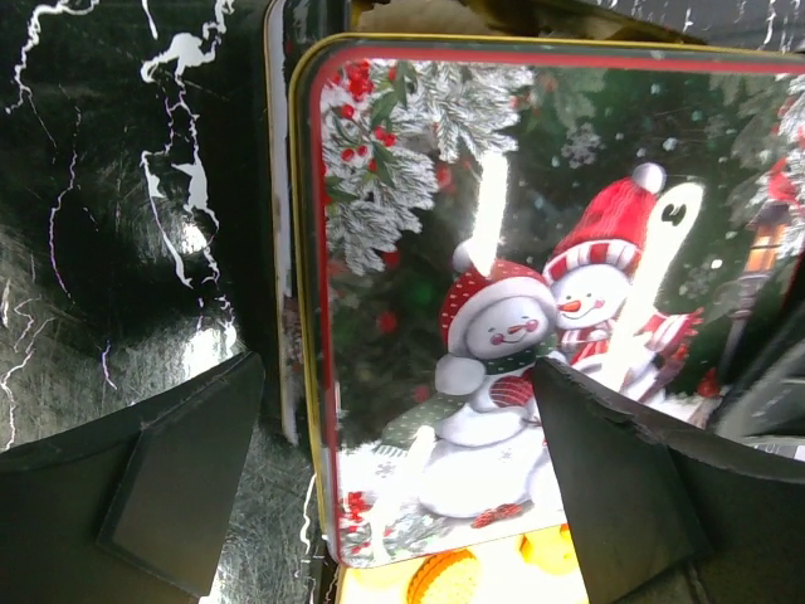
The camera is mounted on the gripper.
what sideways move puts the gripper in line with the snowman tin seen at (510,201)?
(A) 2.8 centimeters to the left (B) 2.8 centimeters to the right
(B) 2.8 centimeters to the right

